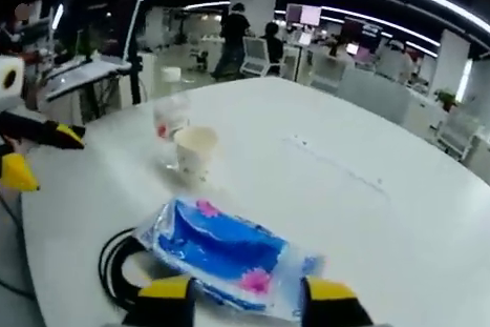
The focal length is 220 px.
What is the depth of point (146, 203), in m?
0.32
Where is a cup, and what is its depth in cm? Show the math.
Position in the image: (195, 141)
Edge pixels: (195, 126), (195, 181)
Span in the image = 181 − 126 = 55 px
True span ≈ 8.9 cm
Depth = focal length × true span / span in the image = 220 × 8.9 / 55 = 35.6 cm
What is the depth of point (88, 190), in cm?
31.9
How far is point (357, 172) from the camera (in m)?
0.44
